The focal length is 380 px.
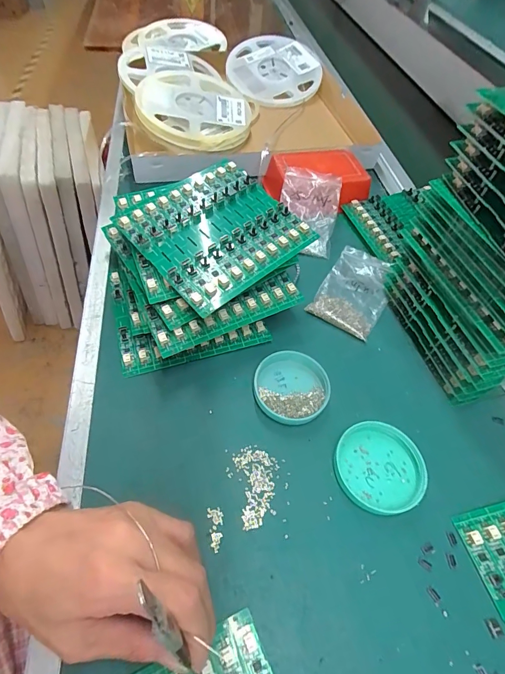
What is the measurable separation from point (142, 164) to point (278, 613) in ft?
1.60

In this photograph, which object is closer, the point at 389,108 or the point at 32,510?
the point at 32,510

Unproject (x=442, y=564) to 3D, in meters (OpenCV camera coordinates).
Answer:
(0.130, 0.156, 0.273)

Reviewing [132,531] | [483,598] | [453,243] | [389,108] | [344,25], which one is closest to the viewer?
[132,531]

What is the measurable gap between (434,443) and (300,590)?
159 millimetres

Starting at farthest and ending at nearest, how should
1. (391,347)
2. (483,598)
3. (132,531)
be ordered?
(391,347), (483,598), (132,531)

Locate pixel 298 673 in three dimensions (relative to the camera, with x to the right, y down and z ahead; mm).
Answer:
(27, 199, 235)

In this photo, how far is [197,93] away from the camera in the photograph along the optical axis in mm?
581

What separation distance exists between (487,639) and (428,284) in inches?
9.99

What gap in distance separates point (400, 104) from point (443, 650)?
1.60 meters

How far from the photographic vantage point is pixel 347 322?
0.38m

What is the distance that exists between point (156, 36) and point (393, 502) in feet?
3.17

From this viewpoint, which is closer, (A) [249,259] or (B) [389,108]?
(A) [249,259]

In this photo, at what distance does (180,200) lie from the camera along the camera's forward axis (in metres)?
0.35

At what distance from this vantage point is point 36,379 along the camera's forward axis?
1.22 meters

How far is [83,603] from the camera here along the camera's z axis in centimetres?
18.4

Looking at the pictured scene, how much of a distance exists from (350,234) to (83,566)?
0.42 m

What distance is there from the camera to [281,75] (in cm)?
69.5

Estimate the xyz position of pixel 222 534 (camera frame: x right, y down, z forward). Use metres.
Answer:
(-0.021, 0.137, 0.270)

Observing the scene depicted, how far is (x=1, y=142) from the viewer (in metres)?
0.88

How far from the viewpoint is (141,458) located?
0.29 meters

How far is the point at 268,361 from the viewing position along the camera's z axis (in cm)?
34.3

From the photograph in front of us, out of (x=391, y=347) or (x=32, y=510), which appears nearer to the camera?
(x=32, y=510)
